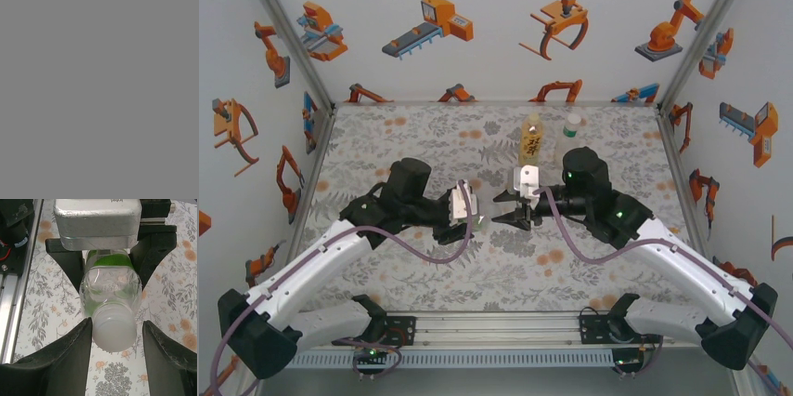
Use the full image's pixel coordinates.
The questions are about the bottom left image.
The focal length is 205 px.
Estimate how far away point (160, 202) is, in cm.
13.0
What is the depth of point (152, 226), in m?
0.158
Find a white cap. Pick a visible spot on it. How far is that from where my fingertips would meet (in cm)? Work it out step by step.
Where the fingertips would meet: pixel (117, 324), depth ≈ 14.9 cm
White cap: pixel (114, 331), depth ≈ 14.5 cm
Ahead = object depth − fingertip depth = 14.5 − 14.9 = -0.4 cm
Right of the fingertips ≈ -0.2 cm
Down from the fingertips ≈ 0.5 cm
Straight-line distance = √(ahead² + right² + down²) = √((-0.4)² + (-0.2)² + 0.5²) = 0.7 cm
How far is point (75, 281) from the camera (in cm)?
21.4
